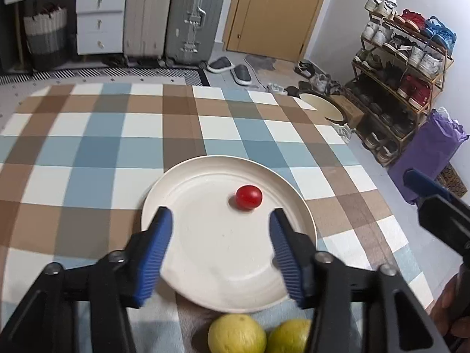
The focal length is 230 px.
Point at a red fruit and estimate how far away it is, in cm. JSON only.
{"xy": [248, 197], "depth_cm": 26.9}
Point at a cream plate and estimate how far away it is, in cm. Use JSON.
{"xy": [217, 263], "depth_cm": 22.3}
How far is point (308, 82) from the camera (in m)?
1.97
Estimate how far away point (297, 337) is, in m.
0.14
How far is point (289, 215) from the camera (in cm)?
28.4
